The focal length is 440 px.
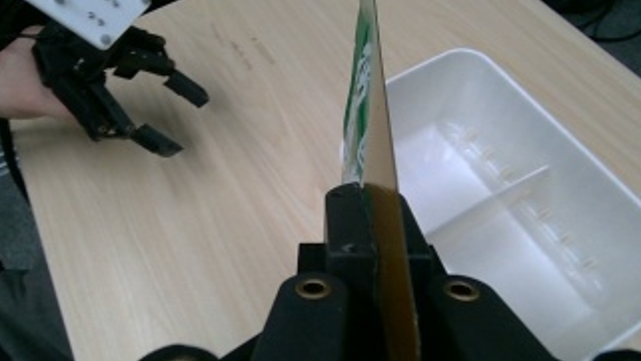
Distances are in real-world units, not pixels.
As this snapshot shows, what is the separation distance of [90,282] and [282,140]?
0.220 m

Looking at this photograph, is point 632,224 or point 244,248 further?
point 244,248

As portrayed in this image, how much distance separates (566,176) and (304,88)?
0.873ft

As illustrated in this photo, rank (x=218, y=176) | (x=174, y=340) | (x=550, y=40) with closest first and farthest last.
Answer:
(x=174, y=340) → (x=218, y=176) → (x=550, y=40)

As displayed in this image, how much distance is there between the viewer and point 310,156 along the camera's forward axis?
0.430m

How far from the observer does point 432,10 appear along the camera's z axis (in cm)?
51.5

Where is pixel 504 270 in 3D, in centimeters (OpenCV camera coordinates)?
(15.3, 7.5, 36.2)

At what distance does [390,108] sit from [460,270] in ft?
0.491

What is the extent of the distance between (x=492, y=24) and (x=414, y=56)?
0.103 metres

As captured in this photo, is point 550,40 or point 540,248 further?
point 550,40

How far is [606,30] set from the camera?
1.367 meters

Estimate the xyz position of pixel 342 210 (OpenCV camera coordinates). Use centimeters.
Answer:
(0.5, 0.6, 9.4)

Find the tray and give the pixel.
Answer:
(534, 246)

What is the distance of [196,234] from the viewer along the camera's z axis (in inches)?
15.72

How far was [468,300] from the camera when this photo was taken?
0.067m

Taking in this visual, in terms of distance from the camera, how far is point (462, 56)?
1.201 ft

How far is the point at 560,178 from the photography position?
1.110ft

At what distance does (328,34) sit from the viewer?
507mm

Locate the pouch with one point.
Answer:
(368,134)
